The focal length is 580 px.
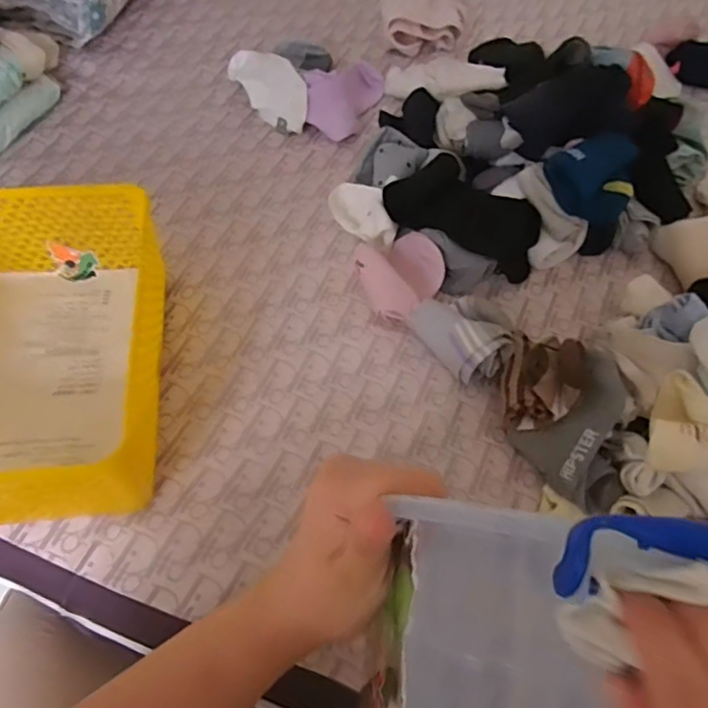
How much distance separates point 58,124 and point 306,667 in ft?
2.218

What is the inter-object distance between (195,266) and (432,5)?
510 millimetres

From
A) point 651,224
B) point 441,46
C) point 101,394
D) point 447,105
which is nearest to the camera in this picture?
point 101,394

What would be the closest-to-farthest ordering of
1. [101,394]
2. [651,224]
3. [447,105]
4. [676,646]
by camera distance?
[676,646] → [101,394] → [651,224] → [447,105]

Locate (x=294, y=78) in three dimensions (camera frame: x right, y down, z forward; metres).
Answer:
(-0.072, -0.332, 0.700)

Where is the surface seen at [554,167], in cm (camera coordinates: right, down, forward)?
(19.7, -18.4, 57.2)

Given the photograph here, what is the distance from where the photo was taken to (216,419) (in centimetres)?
53.7

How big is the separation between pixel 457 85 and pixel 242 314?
0.370 meters

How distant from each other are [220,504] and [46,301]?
0.912 ft

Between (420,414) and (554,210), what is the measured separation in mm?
248

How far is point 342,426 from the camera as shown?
537 millimetres

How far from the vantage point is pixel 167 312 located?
594 mm

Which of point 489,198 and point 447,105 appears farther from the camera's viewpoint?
point 447,105

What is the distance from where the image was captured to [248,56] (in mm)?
727

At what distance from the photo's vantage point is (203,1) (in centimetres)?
85.4

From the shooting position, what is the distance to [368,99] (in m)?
0.745

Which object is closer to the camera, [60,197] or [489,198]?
[60,197]

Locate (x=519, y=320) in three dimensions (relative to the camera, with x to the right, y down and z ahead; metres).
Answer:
(0.171, -0.034, 0.600)

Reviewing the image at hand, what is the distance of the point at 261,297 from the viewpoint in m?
0.601

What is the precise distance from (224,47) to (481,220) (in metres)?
0.456

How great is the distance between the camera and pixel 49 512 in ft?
1.486

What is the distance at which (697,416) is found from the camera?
46.6cm

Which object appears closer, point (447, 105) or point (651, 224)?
point (651, 224)
